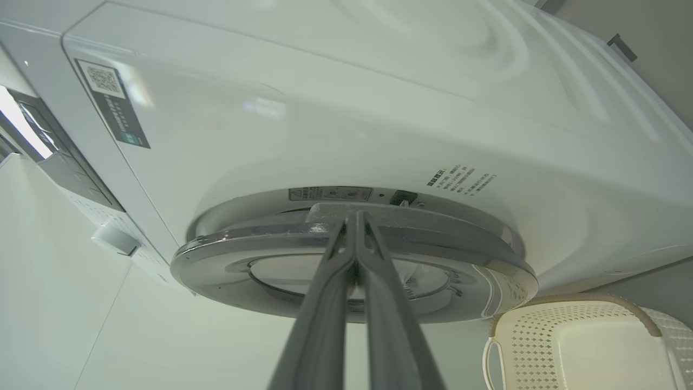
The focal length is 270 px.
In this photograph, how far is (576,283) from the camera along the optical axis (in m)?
0.366

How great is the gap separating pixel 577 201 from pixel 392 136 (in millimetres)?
170

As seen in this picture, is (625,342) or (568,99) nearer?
(568,99)

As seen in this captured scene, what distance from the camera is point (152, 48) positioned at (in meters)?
0.129

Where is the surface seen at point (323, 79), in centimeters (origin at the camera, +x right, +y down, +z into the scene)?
(-1.3, -7.6, 14.9)

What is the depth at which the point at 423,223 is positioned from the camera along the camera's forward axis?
0.173m

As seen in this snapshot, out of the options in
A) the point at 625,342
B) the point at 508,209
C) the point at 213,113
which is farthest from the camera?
the point at 625,342

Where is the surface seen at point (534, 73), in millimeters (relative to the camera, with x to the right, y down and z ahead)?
(173, -129, 237)

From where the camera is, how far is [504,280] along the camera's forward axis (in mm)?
223

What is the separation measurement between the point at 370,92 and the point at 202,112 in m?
0.099

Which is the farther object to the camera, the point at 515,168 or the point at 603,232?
the point at 603,232

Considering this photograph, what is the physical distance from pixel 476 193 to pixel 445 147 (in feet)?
0.180

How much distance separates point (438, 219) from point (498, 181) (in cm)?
5.5

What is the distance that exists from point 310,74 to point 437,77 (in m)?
0.092

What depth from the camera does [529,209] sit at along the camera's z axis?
8.53 inches

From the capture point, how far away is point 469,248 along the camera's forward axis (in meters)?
0.185

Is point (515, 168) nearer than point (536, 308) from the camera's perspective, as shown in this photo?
Yes

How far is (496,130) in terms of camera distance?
17.4 centimetres

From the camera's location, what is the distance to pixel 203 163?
0.191 m

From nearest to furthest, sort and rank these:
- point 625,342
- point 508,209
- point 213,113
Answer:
point 213,113 → point 508,209 → point 625,342

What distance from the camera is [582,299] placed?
361mm

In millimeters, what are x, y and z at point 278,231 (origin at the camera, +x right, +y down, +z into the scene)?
(-44, 10, 169)

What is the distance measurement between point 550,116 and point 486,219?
95 mm
